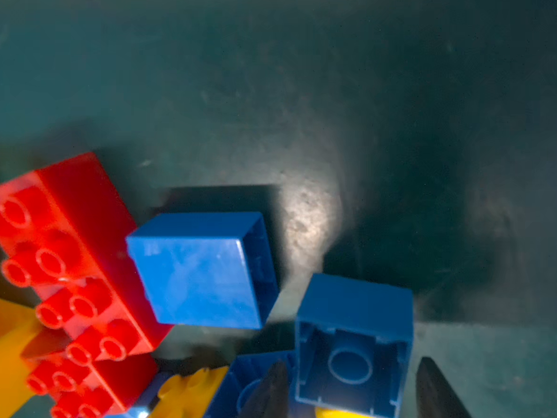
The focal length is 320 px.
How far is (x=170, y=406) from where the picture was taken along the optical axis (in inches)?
5.25

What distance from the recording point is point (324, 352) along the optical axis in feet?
0.325

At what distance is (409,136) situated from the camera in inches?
3.23

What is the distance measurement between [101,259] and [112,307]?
17 millimetres

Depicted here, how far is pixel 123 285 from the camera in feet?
0.382

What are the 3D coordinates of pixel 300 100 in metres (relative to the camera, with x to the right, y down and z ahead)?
(0.007, -0.029, 0.089)

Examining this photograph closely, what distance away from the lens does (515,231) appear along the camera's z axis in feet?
0.265

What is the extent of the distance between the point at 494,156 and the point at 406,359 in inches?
2.26

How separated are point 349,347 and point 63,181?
95mm

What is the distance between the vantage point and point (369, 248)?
10.0 centimetres

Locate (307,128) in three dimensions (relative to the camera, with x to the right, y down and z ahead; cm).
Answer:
(0.9, -2.2, 9.2)

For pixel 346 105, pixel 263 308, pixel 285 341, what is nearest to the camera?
pixel 346 105

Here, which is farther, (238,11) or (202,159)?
(202,159)

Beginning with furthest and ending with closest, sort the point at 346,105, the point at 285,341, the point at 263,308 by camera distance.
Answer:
the point at 285,341 > the point at 263,308 > the point at 346,105

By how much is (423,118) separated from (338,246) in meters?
0.046

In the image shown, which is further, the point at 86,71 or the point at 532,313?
the point at 86,71

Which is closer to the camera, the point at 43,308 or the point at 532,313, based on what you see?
the point at 532,313

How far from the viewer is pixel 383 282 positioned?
0.337ft

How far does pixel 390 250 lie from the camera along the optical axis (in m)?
0.097

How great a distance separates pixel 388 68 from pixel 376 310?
6.2 centimetres

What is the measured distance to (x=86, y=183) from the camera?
4.49 inches

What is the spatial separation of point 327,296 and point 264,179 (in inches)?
1.54

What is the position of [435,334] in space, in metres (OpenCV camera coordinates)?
(0.055, 0.041, 0.104)
